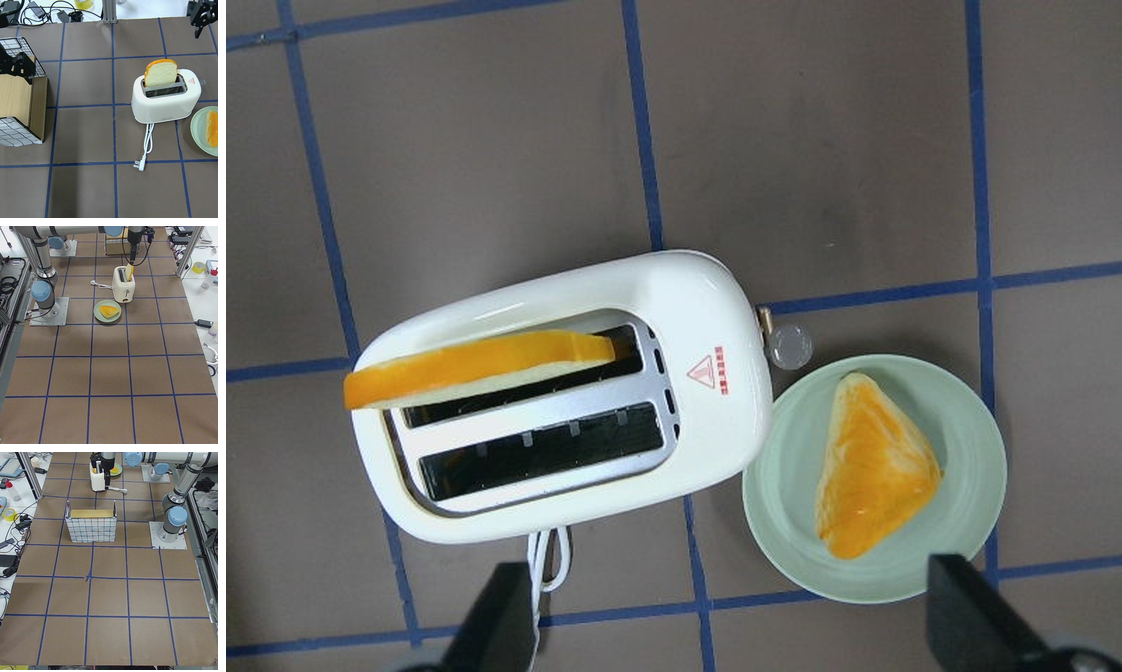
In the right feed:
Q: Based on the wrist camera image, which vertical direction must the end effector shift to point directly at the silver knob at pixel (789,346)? up
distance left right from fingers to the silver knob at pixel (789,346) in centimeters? 7.3 right
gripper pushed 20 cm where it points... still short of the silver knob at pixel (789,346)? Yes
